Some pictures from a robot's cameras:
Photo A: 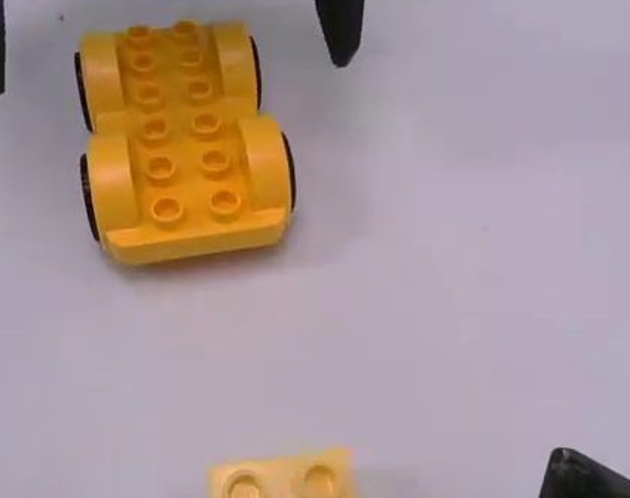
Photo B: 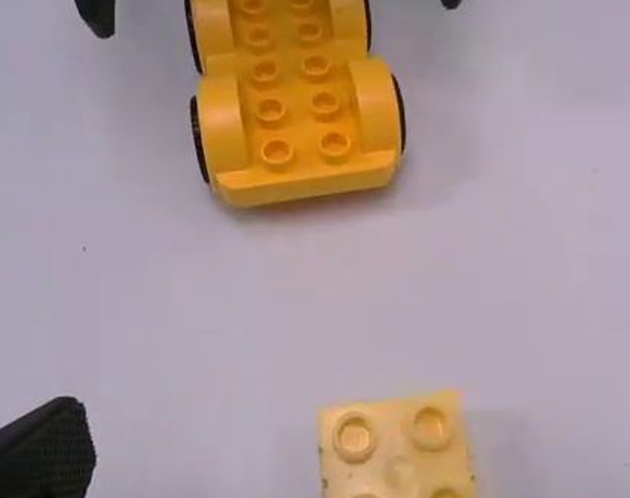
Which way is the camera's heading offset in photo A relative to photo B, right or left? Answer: right
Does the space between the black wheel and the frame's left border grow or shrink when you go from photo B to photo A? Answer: shrink
